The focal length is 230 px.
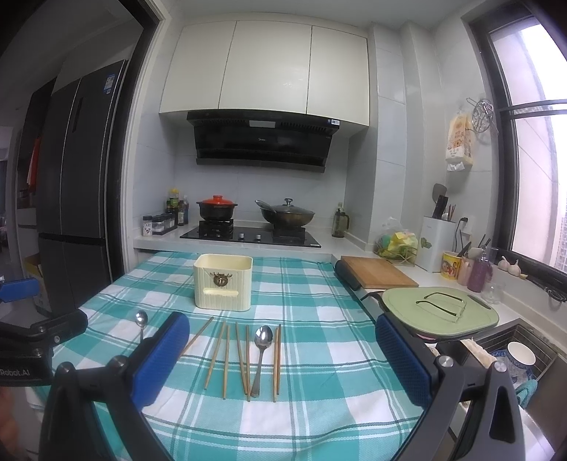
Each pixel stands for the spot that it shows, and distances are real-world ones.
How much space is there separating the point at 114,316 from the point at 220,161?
1262 millimetres

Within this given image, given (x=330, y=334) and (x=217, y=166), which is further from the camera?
(x=217, y=166)

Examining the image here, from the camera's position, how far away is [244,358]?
392mm

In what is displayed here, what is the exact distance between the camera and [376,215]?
1.12 m

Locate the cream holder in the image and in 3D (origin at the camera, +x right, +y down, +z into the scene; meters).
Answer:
[223, 282], at (-0.154, 0.132, 0.553)

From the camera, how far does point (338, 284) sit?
0.83 metres

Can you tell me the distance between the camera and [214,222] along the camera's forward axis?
49.26 inches

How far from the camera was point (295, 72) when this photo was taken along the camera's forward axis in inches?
42.01

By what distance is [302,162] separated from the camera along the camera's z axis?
4.687ft

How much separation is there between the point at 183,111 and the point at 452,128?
1417 millimetres

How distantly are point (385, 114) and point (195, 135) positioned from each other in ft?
3.68

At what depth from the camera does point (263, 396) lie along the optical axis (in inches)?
11.71

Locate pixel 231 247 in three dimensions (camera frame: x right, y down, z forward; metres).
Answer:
(-0.240, 0.075, 1.017)

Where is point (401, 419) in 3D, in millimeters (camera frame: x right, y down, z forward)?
(193, 300, 229)

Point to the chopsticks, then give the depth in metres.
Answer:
[226, 359], 0.376 metres

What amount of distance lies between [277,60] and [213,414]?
4.929ft

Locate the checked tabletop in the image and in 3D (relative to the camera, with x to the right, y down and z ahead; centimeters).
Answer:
(322, 359), at (8.2, 26.4, 40.5)

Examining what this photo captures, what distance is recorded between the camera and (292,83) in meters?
1.08

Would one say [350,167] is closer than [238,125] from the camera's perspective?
No

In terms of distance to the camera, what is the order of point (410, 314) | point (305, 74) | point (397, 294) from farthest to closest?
point (305, 74), point (397, 294), point (410, 314)
